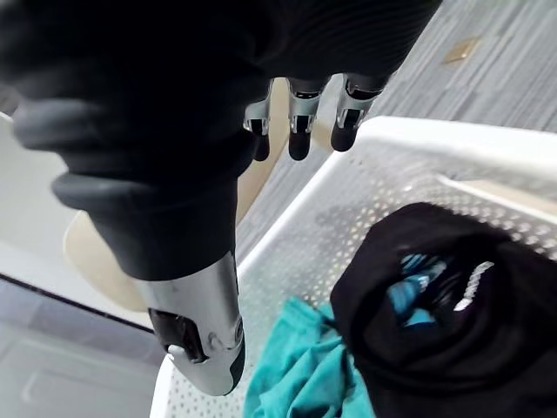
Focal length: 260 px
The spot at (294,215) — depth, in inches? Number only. 10.6
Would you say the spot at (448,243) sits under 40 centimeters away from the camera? Yes.
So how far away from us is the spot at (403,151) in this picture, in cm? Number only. 22.9
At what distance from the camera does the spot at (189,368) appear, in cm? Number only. 7.7
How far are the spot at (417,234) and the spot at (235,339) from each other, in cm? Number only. 23.2
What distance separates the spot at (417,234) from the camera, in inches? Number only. 10.0
